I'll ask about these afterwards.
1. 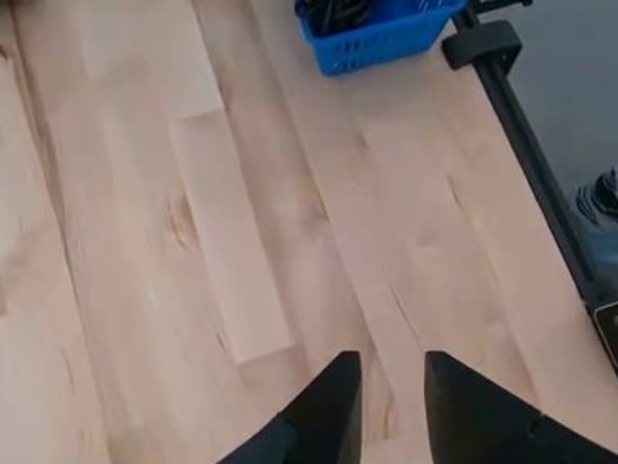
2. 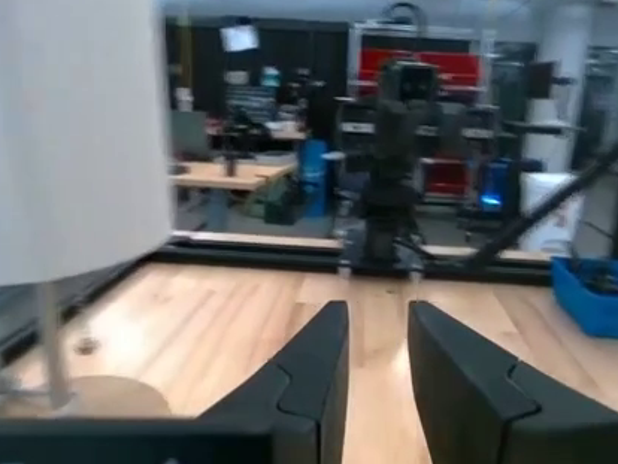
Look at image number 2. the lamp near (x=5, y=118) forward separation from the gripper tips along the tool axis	11.7 centimeters
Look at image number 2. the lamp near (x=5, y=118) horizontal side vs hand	Left
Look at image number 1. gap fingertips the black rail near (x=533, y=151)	33.0 centimeters
